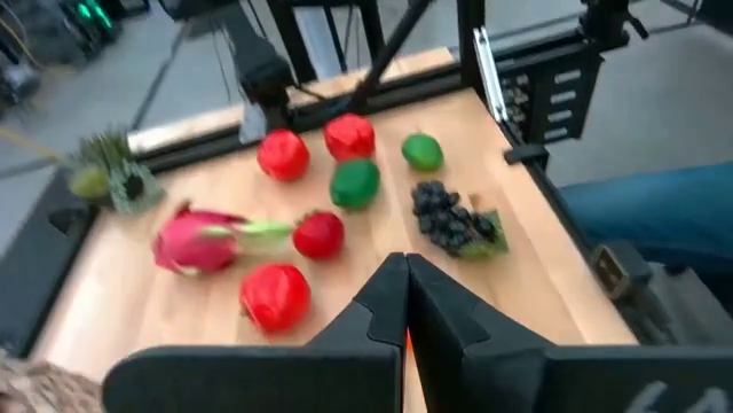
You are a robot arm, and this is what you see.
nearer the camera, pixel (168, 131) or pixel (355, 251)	Pixel (355, 251)
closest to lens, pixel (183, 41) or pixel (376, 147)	Pixel (376, 147)
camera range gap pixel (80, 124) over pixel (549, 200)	248 cm
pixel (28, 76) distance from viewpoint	356 cm
